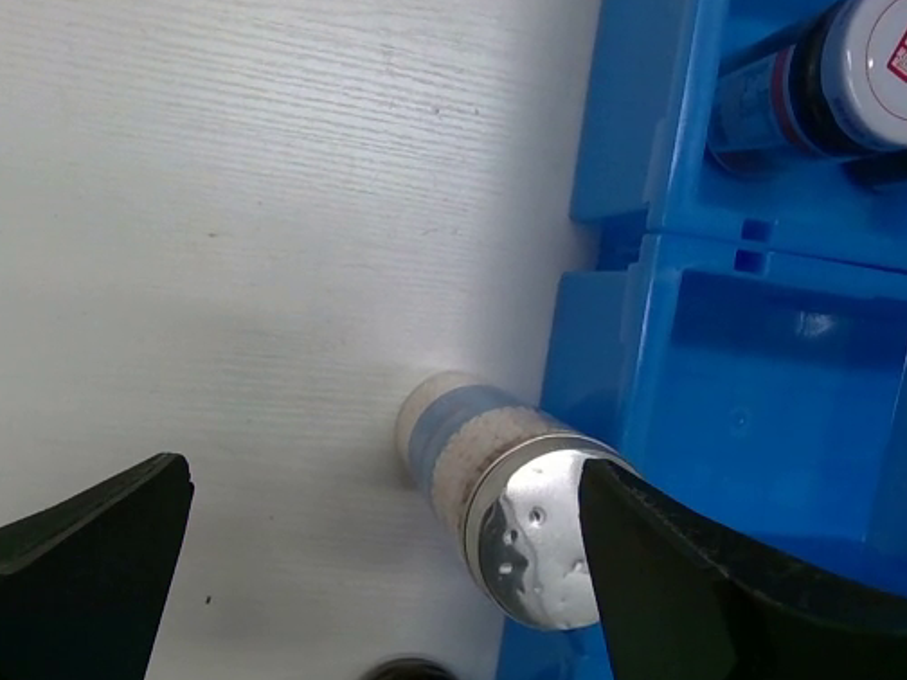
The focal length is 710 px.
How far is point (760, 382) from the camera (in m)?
0.371
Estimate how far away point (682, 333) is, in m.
0.358
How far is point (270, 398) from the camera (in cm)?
33.2
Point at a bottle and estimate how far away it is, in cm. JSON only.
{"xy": [884, 72], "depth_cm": 25.1}
